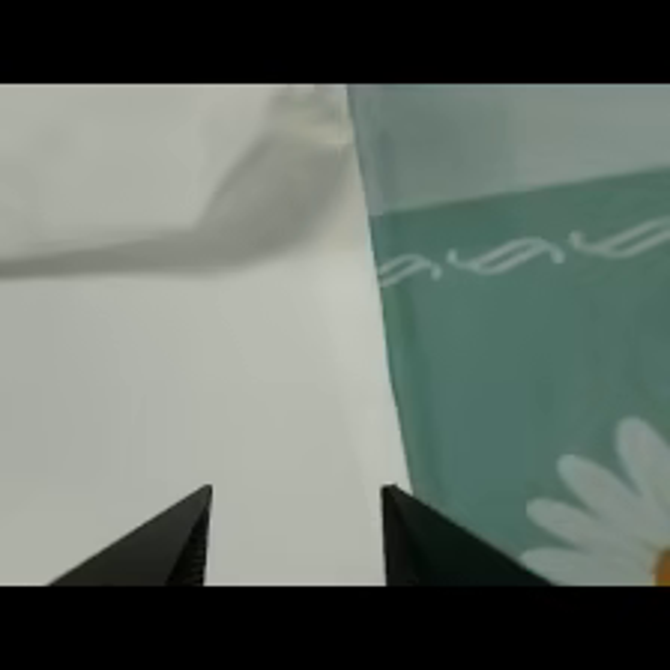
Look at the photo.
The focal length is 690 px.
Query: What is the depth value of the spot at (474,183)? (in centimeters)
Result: About 20.3 cm.
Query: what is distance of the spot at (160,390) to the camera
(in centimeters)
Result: About 28.3 cm.
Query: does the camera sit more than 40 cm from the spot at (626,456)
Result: No.
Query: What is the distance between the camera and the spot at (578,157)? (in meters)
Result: About 0.189 m.
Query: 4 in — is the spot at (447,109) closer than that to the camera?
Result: No.
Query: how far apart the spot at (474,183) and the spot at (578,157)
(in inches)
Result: About 1.1 in.
